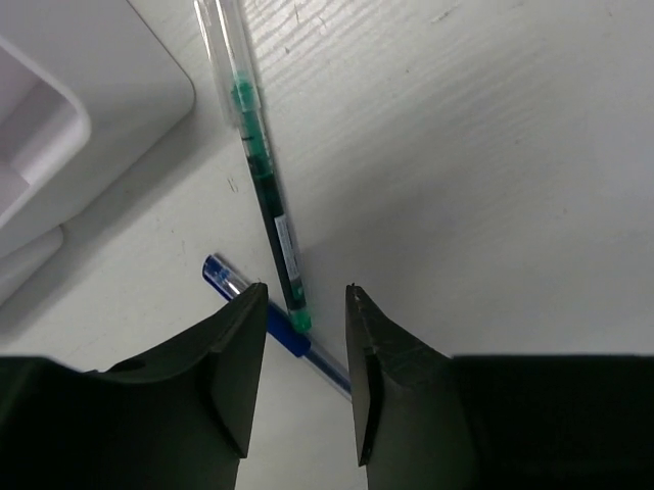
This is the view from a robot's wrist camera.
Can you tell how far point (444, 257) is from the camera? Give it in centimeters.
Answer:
17.4 cm
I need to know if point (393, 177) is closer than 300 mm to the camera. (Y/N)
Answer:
Y
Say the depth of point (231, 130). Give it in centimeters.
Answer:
16.1 cm
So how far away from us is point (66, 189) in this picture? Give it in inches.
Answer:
4.8 in
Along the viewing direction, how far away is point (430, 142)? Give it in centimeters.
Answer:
15.5 cm
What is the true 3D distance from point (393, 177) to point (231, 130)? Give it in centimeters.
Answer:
6.8 cm
